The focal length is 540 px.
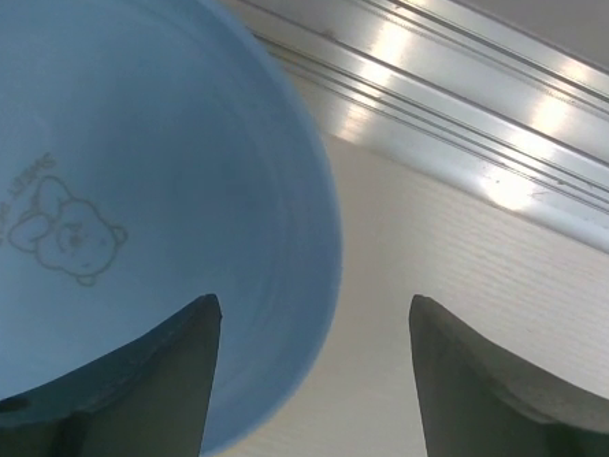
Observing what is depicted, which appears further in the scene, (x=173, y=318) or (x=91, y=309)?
(x=91, y=309)

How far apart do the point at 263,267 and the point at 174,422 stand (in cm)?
10.2

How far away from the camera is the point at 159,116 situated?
7.53 inches

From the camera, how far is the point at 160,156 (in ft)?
0.643

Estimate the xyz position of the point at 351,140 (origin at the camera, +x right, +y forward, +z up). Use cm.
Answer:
(1.9, 21.7, 3.6)

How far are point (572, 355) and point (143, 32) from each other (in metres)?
0.219

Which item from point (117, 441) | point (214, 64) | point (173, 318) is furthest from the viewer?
point (214, 64)

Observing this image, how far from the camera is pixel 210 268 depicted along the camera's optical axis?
8.13 inches

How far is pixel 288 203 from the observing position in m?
0.196

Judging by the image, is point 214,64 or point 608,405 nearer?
point 608,405

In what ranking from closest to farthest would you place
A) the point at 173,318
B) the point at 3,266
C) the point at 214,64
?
the point at 173,318 → the point at 214,64 → the point at 3,266

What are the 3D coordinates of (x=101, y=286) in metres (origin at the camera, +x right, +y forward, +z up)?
(-0.080, 0.212, -0.023)

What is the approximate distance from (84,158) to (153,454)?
5.27 inches

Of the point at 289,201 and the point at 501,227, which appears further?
the point at 501,227

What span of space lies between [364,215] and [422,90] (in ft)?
0.181

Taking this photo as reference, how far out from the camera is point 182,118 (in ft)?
0.627

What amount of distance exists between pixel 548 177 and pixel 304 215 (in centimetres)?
10.8

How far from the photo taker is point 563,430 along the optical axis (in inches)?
2.40

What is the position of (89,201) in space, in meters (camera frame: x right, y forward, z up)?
(-0.081, 0.202, 0.010)

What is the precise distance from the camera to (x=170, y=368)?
103 mm

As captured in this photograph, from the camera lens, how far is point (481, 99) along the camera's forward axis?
8.53 inches

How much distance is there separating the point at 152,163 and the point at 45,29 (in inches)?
2.17

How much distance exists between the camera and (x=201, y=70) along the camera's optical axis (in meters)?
0.183
